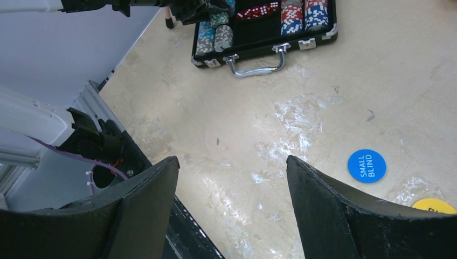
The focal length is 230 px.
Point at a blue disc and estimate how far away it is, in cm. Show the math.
Position in the image: (367, 167)
Endpoints: (367, 149), (367, 182)
Apparent span = 182 − 149 = 33 px
True span ≈ 4.9 cm
Distance from the camera = focal length × true span / apparent span = 230 × 4.9 / 33 = 34.2 cm
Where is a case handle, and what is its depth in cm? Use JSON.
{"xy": [279, 48], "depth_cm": 42.9}
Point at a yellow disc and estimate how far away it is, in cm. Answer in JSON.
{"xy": [430, 204], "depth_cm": 30.0}
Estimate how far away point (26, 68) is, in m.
0.60
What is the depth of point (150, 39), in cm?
65.9
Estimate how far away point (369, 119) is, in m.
0.36
